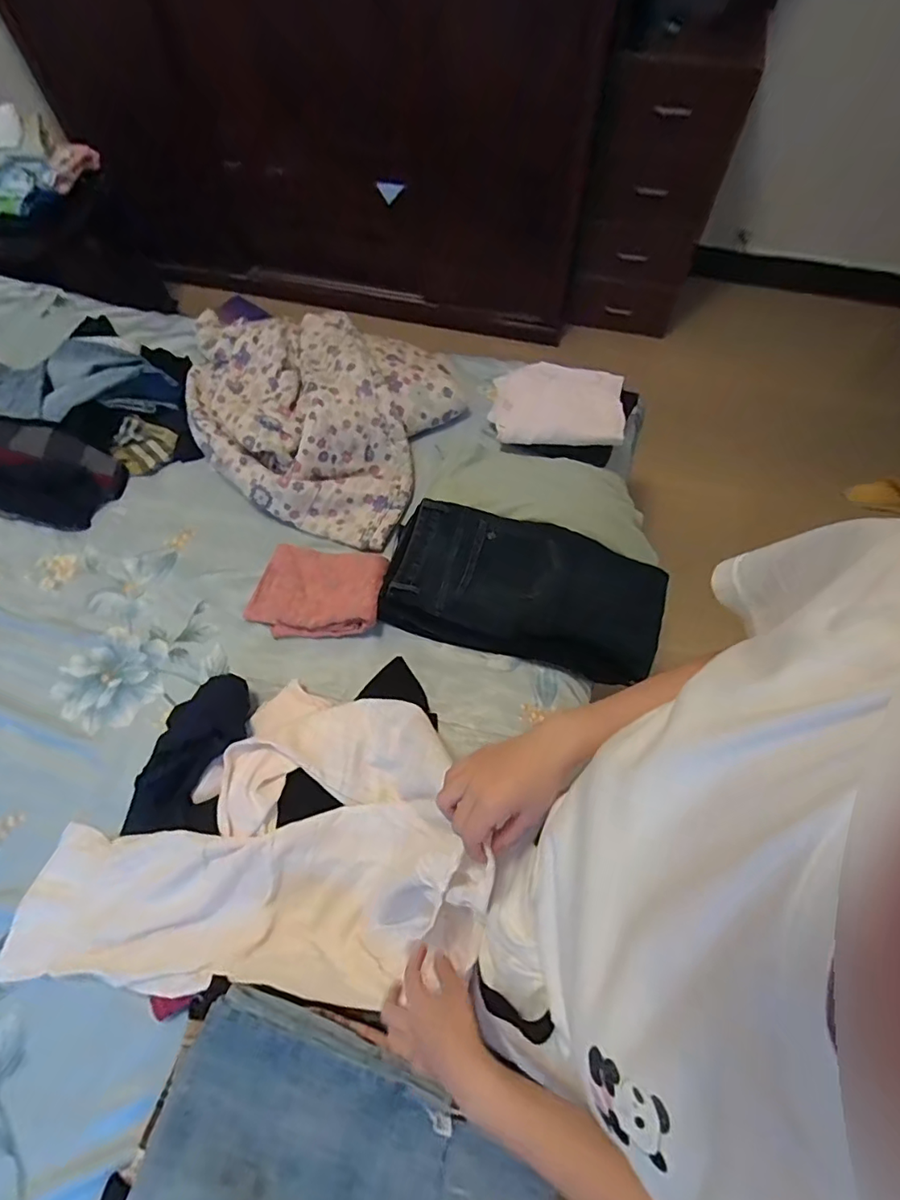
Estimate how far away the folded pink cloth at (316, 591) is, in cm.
99.5
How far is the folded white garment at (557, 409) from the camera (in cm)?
111.5
